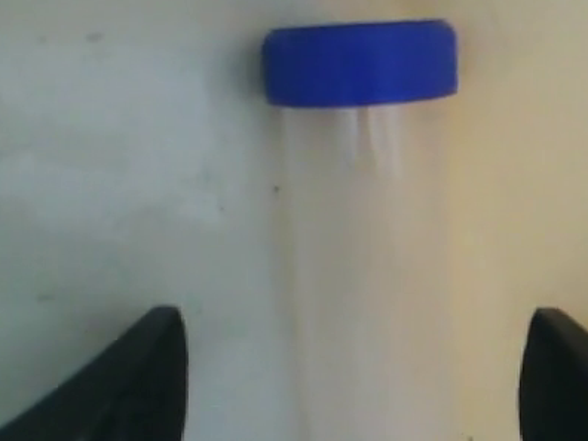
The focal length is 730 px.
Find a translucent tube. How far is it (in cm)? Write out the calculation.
Location: (345, 275)
Edge pixels: (299, 332), (449, 326)
Span in pixels = √((449 - 299)² + (332 - 326)²) = 150 px
Physical span ≈ 3.1 cm
Depth = focal length × physical span / span in pixels = 730 × 3.1 / 150 = 15.1 cm
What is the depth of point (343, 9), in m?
0.134
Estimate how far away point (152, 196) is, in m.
0.128
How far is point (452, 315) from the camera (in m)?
0.152
